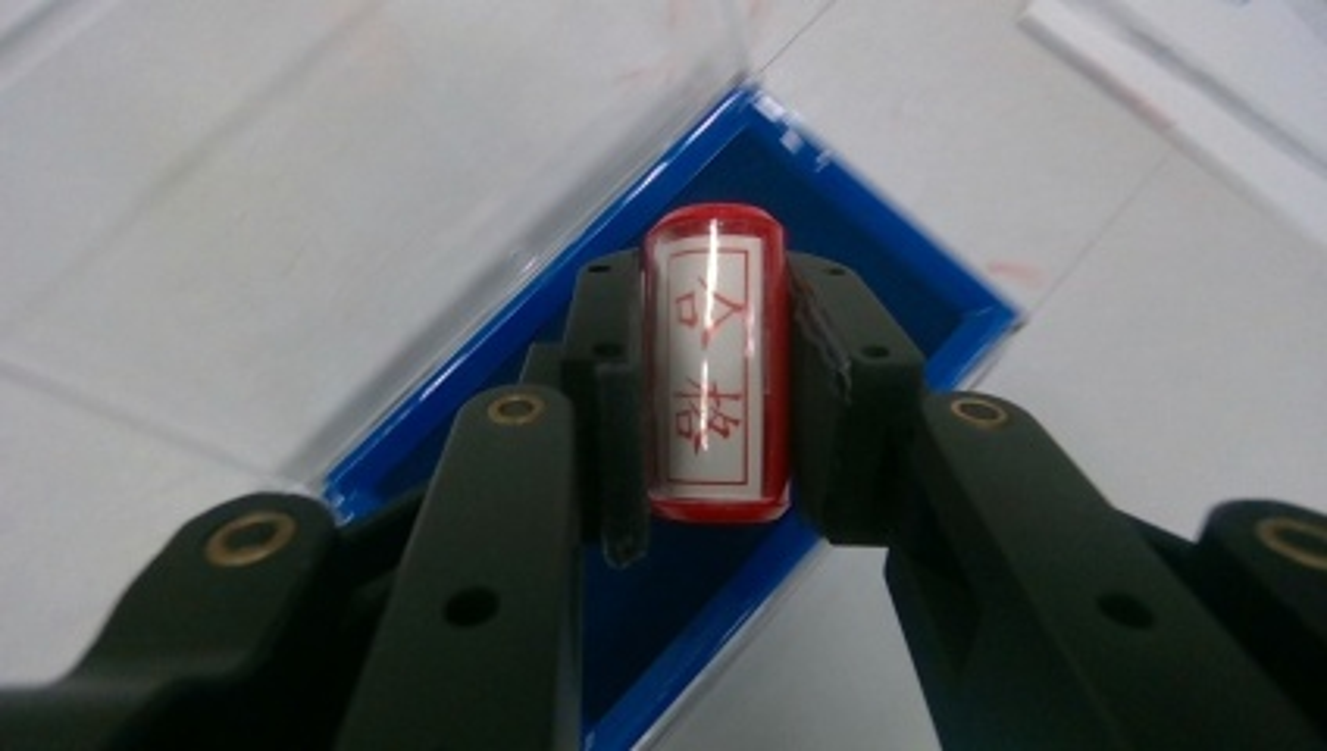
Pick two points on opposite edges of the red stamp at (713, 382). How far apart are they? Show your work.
True size ≈ 4.8 cm
Edges: (713, 204), (713, 521)
Size in the image = 521 - 204 = 317 px
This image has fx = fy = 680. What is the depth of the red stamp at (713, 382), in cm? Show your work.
Depth = focal length × true size / size in the image = 680 × 4.8 / 317 = 10.3 cm
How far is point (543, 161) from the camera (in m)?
0.173
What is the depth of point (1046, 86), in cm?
17.7
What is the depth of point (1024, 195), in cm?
17.1
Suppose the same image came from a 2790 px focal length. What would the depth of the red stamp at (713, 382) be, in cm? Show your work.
Depth = focal length × true size / size in the image = 2790 × 4.8 / 317 = 42.2 cm
